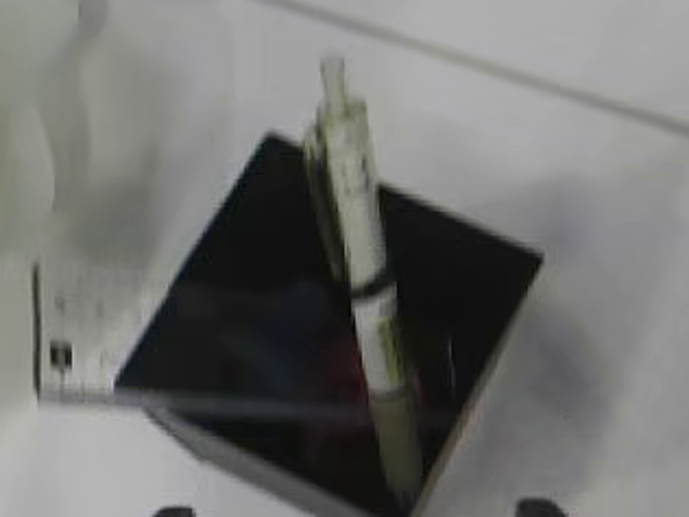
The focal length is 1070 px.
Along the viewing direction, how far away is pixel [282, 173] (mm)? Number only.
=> 252
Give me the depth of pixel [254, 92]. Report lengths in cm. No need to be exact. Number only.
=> 38
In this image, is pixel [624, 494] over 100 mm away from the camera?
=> Yes
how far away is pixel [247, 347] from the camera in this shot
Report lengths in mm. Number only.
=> 237
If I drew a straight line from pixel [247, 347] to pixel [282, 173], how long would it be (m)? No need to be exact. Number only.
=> 0.04
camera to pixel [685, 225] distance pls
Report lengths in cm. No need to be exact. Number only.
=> 35
